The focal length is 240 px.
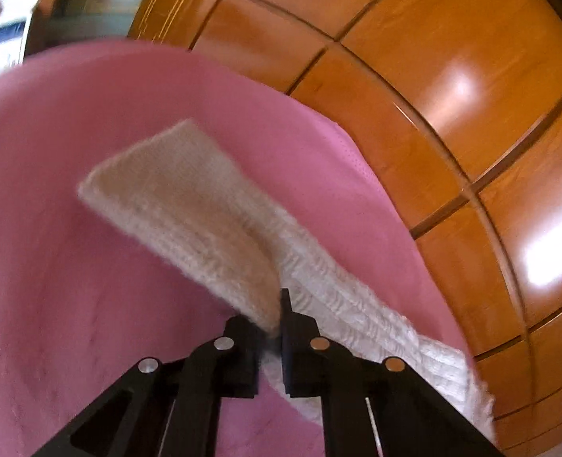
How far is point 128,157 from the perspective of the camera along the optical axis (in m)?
0.112

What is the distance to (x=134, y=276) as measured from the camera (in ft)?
0.317

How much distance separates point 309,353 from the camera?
0.069m

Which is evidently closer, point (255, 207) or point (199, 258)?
point (199, 258)

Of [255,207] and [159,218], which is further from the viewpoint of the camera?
[255,207]

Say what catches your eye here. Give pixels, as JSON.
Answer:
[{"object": "bedspread", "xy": [49, 249]}]

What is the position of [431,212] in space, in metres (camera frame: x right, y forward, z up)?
(0.303, 0.425, 0.033)

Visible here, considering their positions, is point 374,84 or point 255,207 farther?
point 374,84

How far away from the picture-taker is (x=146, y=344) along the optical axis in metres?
0.087

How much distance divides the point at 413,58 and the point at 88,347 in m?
0.589

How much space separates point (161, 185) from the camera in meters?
0.115

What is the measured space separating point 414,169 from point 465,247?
0.191 metres

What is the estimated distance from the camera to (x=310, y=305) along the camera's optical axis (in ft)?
0.451

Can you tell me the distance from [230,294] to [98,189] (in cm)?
8.2

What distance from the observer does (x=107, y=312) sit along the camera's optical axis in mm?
85

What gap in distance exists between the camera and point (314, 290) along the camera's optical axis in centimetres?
14.6

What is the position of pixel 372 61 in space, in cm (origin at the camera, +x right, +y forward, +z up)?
(19.5, 40.0, 34.9)

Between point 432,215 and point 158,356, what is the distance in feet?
1.640
